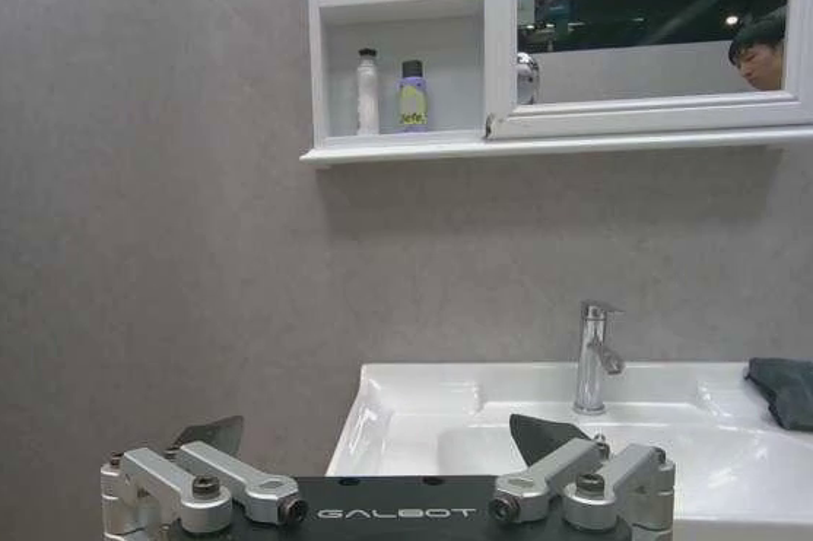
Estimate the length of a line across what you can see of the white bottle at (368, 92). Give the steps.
Real size ≈ 14.4 cm
Opposite edges: (368, 48), (368, 134)
Apparent size = 134 - 48 = 86 px
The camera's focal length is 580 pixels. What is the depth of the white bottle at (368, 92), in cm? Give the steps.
Depth = focal length · real size / apparent size = 580 · 14.4 / 86 = 97.1 cm
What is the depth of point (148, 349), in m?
1.143
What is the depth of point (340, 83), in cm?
102.2
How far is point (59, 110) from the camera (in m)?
1.102
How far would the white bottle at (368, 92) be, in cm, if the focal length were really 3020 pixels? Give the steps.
Depth = focal length · real size / apparent size = 3020 · 14.4 / 86 = 505.7 cm
